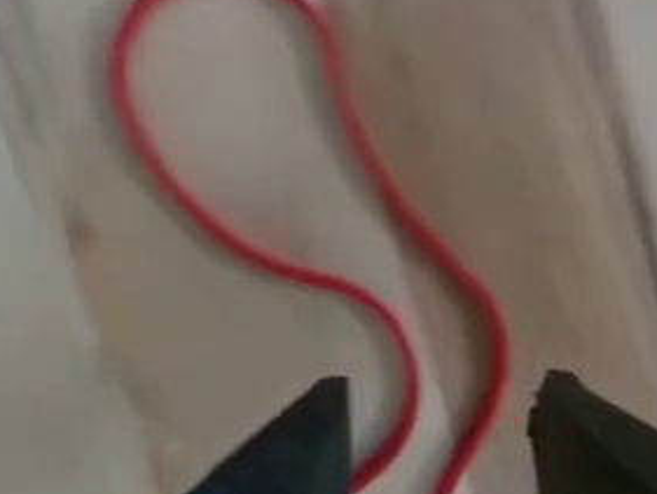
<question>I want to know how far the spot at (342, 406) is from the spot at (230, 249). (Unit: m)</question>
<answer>0.041m</answer>
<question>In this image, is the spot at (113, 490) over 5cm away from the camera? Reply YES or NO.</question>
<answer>YES</answer>
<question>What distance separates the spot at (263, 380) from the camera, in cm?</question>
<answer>12.7cm</answer>
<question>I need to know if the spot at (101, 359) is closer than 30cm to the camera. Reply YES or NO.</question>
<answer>YES</answer>
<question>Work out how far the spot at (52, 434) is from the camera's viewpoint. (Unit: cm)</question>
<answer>12.8cm</answer>
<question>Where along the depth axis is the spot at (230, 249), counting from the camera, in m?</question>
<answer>0.122m</answer>
